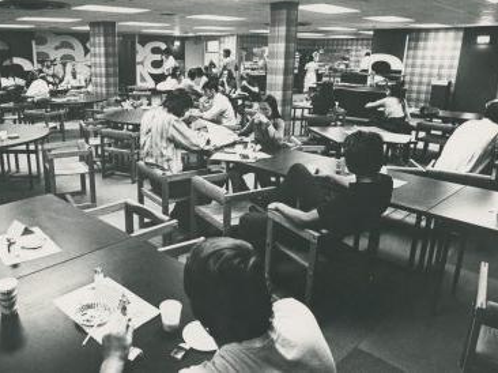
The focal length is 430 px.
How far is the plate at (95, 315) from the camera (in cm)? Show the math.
Edges: (76, 312), (111, 312)
True size: about 11.8 cm
Size in the image = 111 - 76 = 35 px
Depth = focal length * true size / size in the image = 430 * 11.8 / 35 = 145.0 cm
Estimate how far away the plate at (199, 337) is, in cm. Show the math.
Edges: (189, 322), (212, 351)
True size: about 11.7 cm
Size in the image = sqrt((212 - 189)^2 + (351 - 322)^2) = 37 px
Depth = focal length * true size / size in the image = 430 * 11.7 / 37 = 136.0 cm
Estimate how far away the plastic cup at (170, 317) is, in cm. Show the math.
Edges: (170, 299), (170, 332)
True size: about 10.6 cm
Size in the image = 332 - 299 = 33 px
Depth = focal length * true size / size in the image = 430 * 10.6 / 33 = 138.1 cm
